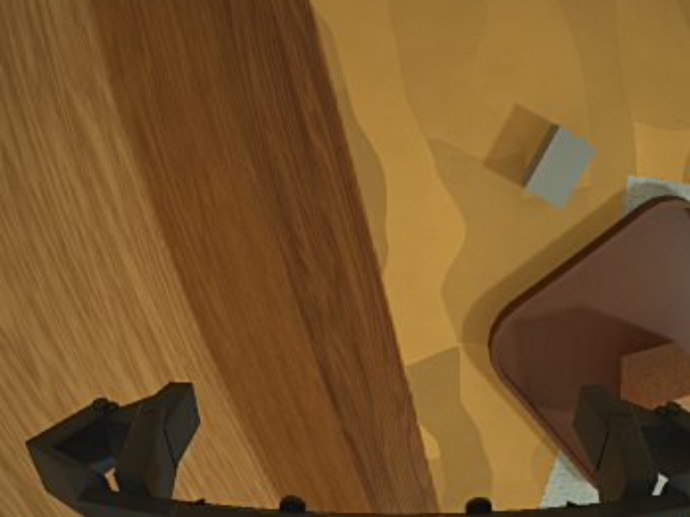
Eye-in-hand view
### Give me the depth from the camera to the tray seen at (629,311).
Roughly 0.380 meters.

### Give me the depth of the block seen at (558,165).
Roughly 0.329 meters.

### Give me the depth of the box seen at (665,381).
Roughly 0.345 meters.

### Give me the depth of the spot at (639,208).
Roughly 0.345 meters.

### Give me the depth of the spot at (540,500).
Roughly 0.471 meters.

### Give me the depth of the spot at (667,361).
Roughly 0.366 meters.

